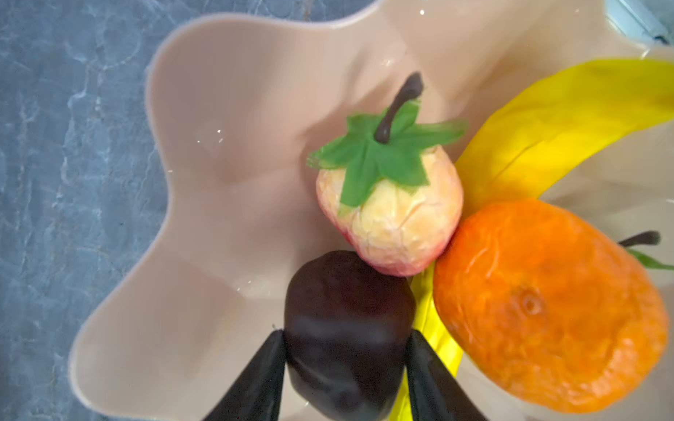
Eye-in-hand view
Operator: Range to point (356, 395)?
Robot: 8.0 centimetres
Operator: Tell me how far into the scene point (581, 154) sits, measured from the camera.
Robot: 8.3 centimetres
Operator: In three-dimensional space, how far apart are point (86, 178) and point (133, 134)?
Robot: 3.6 centimetres
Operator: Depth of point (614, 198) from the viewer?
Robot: 9.8 centimetres
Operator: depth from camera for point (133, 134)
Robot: 13.4 centimetres
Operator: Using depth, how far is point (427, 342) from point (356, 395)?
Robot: 2.9 centimetres
